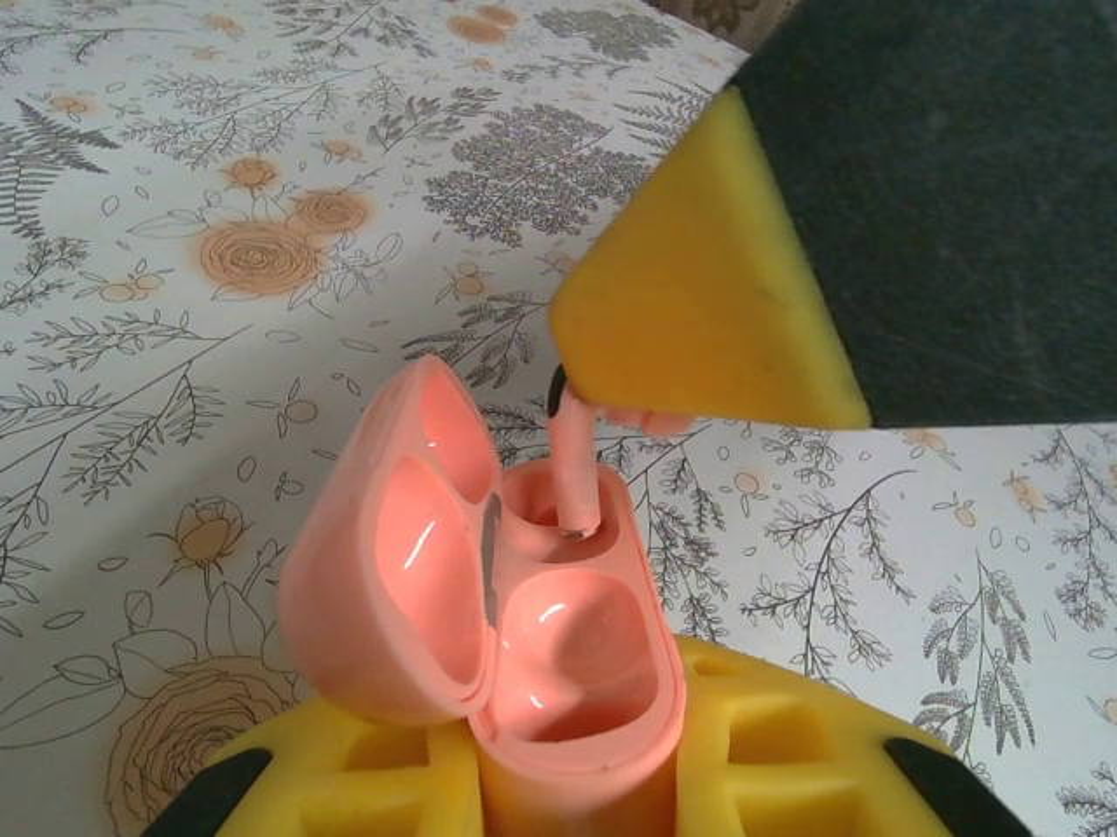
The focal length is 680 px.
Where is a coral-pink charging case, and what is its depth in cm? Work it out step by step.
Position in the image: (440, 602)
Endpoints: (319, 497), (683, 679)
Size in the image = √((683 - 319)² + (679 - 497)²) = 407 px
Real size ≈ 4.0 cm
Depth = focal length · real size / size in the image = 680 · 4.0 / 407 = 6.7 cm
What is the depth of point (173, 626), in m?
0.159
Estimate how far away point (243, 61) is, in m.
0.342
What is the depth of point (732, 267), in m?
0.067
